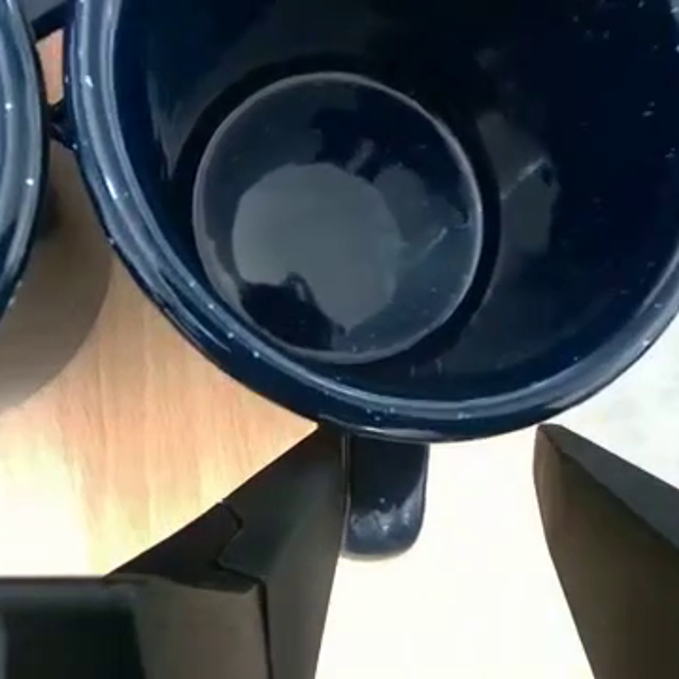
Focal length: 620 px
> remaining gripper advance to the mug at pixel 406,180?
about 4.4 centimeters
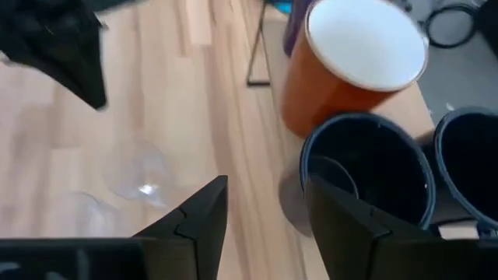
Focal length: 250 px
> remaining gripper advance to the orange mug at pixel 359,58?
about 9.4 centimeters
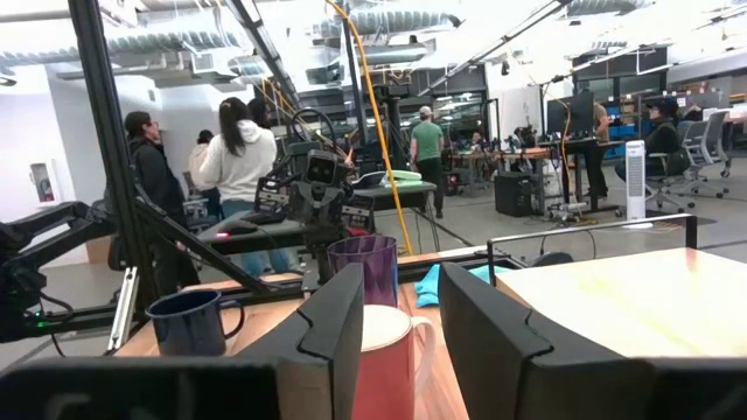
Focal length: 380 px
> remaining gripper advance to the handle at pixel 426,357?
about 21.8 centimeters
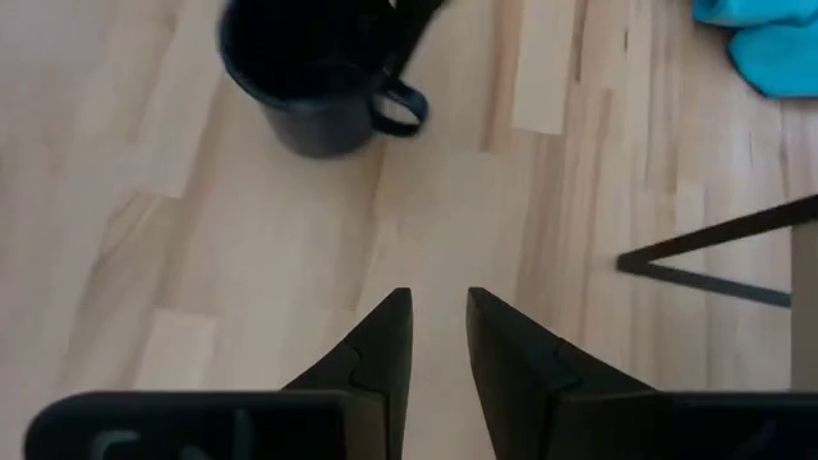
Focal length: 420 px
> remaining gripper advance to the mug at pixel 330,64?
about 22.1 centimeters
